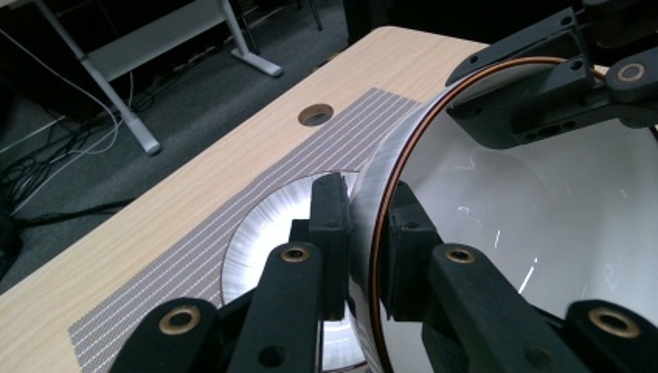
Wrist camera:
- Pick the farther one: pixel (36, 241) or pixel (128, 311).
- pixel (36, 241)
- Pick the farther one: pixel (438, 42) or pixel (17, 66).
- pixel (17, 66)
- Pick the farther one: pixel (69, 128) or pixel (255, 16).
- pixel (255, 16)
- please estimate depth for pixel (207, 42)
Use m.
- approx. 2.17 meters
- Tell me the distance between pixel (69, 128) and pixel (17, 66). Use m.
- approx. 0.46 meters
